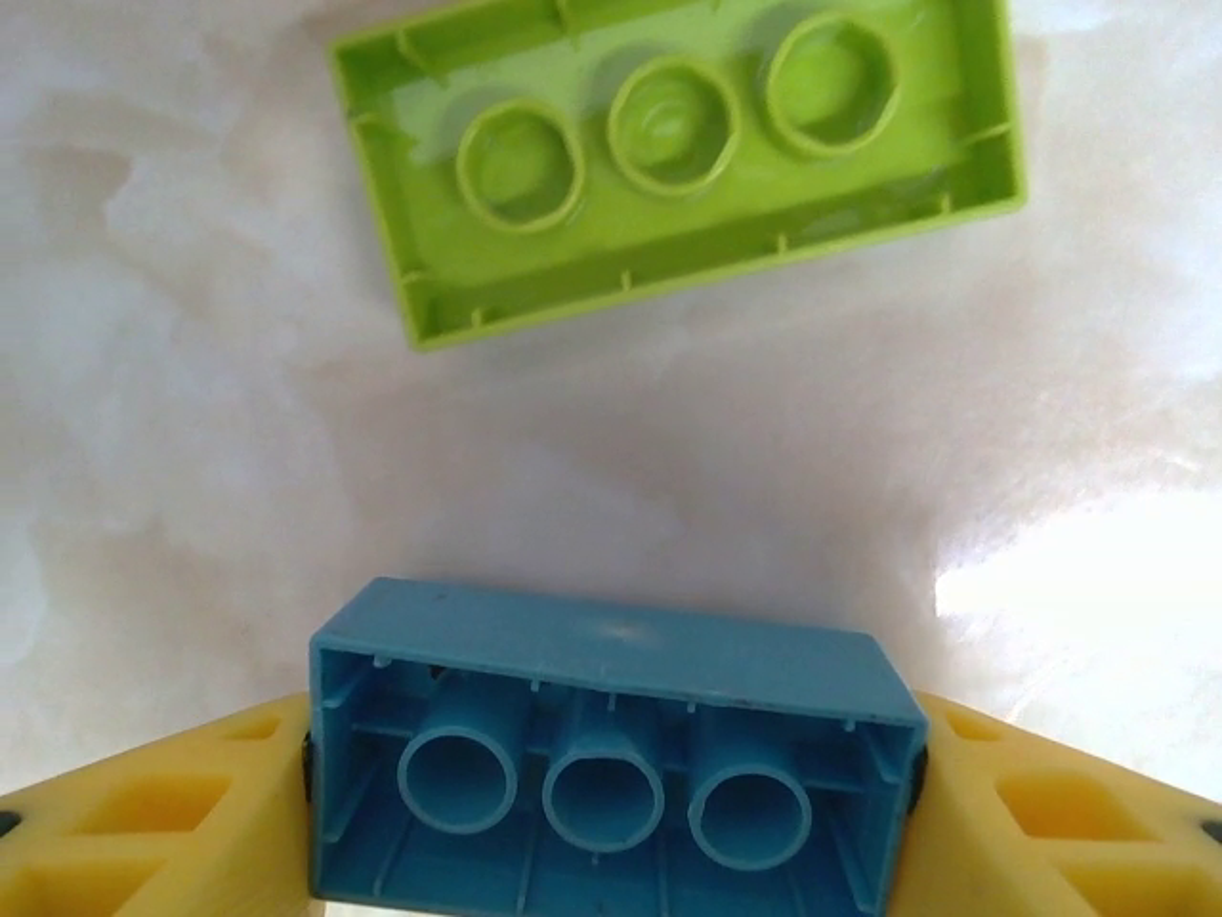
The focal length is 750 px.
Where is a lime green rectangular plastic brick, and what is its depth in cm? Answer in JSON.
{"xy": [569, 157], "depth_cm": 7.8}
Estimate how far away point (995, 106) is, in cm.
7.2
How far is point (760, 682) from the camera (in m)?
0.077
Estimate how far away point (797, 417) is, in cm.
9.3
